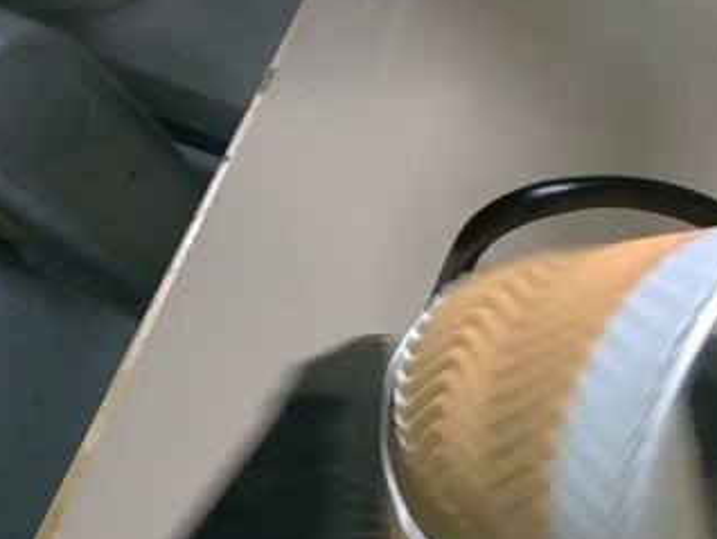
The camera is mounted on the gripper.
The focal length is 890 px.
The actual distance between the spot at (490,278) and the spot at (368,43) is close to 0.227 m.
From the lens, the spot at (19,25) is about 0.373 m away.
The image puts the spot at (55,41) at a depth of 0.382 m.
